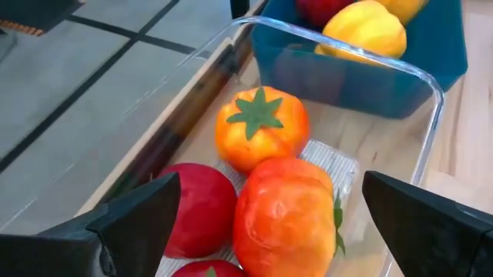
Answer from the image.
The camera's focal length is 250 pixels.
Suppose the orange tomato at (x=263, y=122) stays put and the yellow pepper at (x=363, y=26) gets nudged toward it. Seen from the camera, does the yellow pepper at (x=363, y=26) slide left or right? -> Left
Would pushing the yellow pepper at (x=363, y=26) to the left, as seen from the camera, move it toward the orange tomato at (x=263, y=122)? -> Yes
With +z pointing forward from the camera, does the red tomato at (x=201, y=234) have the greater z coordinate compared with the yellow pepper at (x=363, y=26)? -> No
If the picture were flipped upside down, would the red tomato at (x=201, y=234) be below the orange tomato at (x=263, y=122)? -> No
